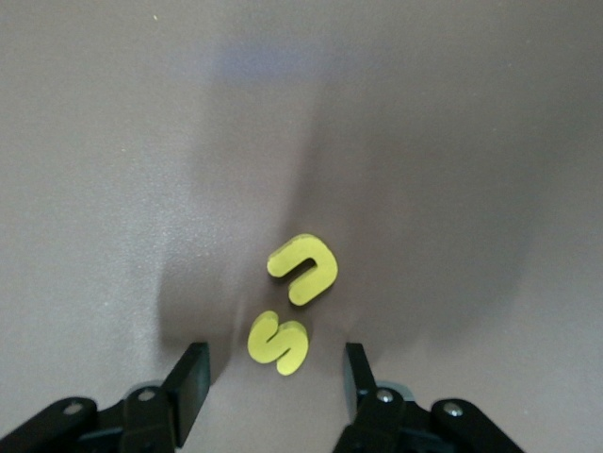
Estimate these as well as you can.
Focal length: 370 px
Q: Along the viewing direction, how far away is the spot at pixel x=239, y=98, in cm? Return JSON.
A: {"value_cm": 14.2}
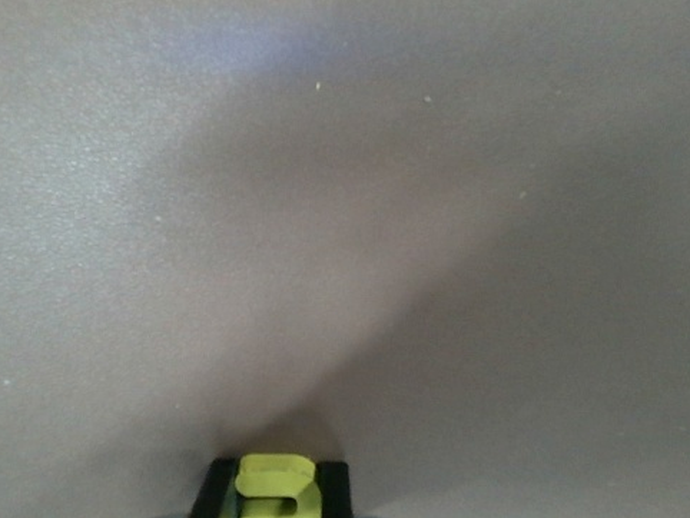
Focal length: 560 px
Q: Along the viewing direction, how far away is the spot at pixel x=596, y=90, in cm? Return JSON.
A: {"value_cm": 14.0}
